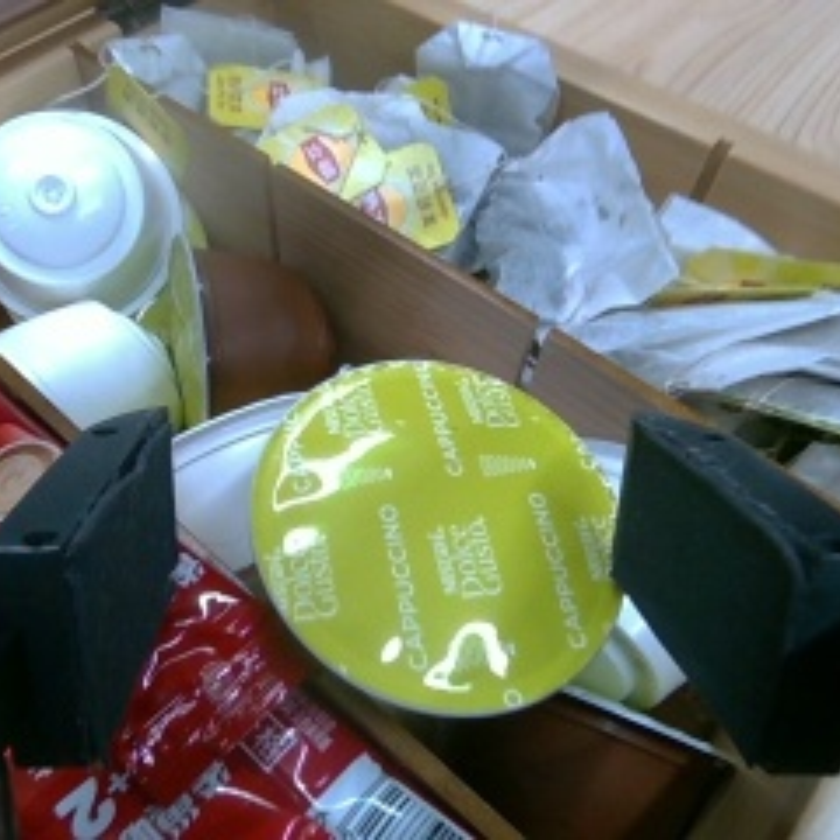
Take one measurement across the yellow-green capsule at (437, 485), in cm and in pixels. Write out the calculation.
Physical size ≈ 5.0 cm
Opposite edges: (437, 362), (437, 712)
Size in pixels = 712 − 362 = 350 px
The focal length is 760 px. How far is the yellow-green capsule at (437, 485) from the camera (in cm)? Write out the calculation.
Distance from the camera = focal length × physical size ÷ size in pixels = 760 × 5.0 ÷ 350 = 10.9 cm
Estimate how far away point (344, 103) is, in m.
0.192
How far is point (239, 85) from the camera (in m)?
0.204
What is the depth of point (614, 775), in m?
0.114
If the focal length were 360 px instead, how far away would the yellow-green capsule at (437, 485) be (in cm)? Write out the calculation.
Distance from the camera = focal length × physical size ÷ size in pixels = 360 × 5.0 ÷ 350 = 5.1 cm
